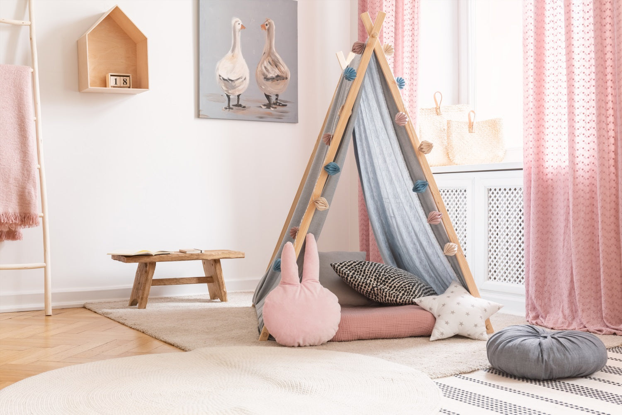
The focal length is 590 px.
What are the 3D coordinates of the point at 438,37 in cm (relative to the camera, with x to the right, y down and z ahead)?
(83, -110, 381)

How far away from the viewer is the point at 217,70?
3.74m

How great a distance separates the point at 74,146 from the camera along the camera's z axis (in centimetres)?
336

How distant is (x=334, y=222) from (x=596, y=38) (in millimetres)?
2162

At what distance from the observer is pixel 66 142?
334 centimetres

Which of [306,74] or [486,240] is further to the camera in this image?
[306,74]

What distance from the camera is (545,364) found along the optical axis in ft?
5.79

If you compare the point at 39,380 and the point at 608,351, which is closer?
the point at 39,380

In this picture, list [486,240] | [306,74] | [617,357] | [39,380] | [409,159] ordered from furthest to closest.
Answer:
[306,74] → [486,240] → [409,159] → [617,357] → [39,380]

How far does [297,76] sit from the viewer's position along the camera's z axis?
4.02 metres

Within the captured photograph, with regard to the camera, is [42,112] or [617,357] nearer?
[617,357]

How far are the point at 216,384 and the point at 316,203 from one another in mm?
917

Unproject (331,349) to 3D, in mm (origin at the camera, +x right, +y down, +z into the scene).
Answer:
(76, 526, 2184)

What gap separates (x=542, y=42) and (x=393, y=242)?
1.19 meters

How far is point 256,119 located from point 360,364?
2315 millimetres

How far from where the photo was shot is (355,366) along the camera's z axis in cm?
189

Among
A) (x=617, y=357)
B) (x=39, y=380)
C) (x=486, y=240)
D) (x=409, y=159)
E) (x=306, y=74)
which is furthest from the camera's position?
(x=306, y=74)

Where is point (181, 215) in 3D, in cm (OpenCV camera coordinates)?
(-81, 5, 367)

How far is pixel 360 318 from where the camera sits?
2.36m

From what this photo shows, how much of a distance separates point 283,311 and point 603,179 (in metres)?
1.47

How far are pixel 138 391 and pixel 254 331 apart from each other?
2.94 ft

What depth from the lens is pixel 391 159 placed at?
2781 millimetres

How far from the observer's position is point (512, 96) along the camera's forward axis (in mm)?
3523
